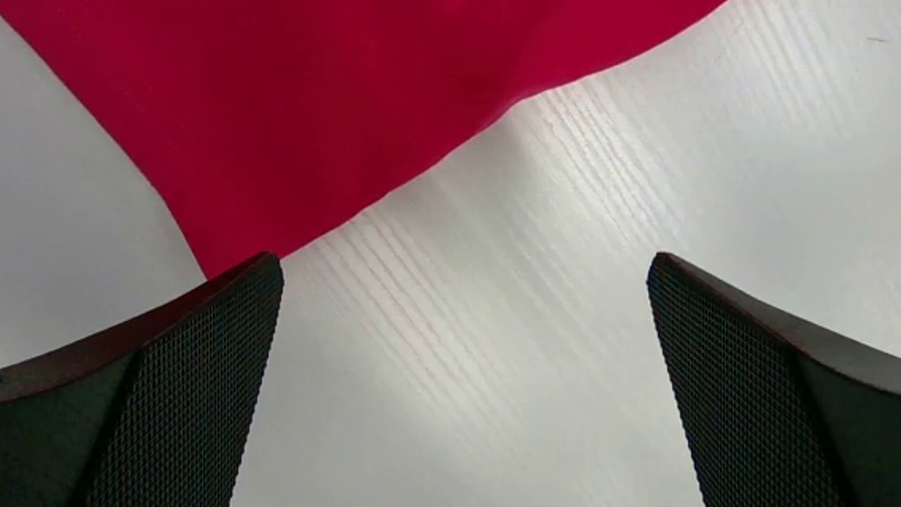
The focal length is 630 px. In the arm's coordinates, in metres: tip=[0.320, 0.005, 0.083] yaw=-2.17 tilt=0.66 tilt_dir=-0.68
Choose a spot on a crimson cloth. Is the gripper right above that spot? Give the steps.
Crimson cloth: pixel (291, 2)
Going straight down, the gripper lands at: (454, 204)
Gap right in the image: about -0.051 m
Gap up in the image: about 0.068 m
Image right, in the arm's axes = (cos(yaw), sin(yaw)) = (cos(-2.17), sin(-2.17)) = (-0.564, -0.826)
Image up, in the arm's axes = (-sin(yaw), cos(yaw)) = (0.826, -0.564)
Move = gap right * image right + gap up * image up = -0.051 * (-0.564, -0.826) + 0.068 * (0.826, -0.564) = (0.085, 0.004) m
Target = tip + move = (0.320, 0.005) + (0.085, 0.004) = (0.405, 0.009) m
Distance to move = sqrt(0.085^2 + 0.004^2) = 0.085 m
Lined up (within 0.02 m)? 0.085 >= 0.02, so no
